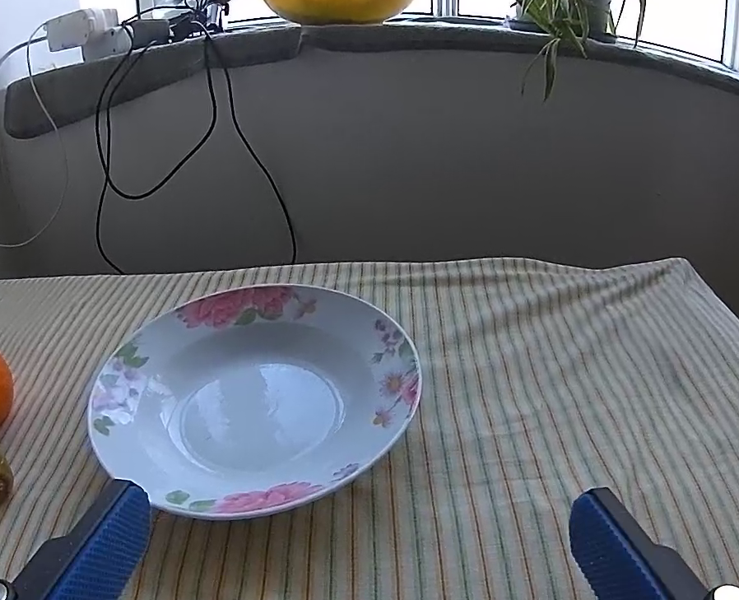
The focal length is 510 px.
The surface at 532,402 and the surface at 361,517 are 12 centimetres apart.
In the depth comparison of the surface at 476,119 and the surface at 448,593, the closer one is the surface at 448,593.
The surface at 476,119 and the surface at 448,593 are 49 centimetres apart.
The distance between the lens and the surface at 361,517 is 21 centimetres.
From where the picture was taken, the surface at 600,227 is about 60 centimetres away.
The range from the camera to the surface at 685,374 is 28 centimetres.
